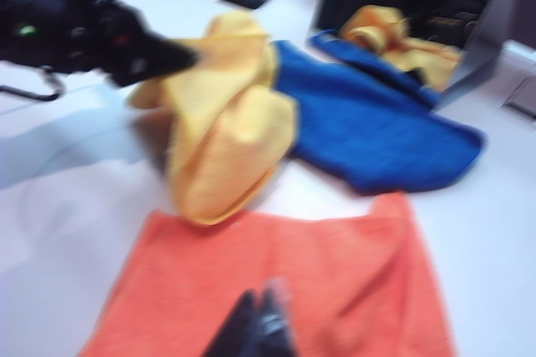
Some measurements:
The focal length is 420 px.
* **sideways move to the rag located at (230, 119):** 2.0 in to the left
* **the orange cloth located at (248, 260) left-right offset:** 1.3 in to the left
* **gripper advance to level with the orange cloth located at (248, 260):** 6.2 in
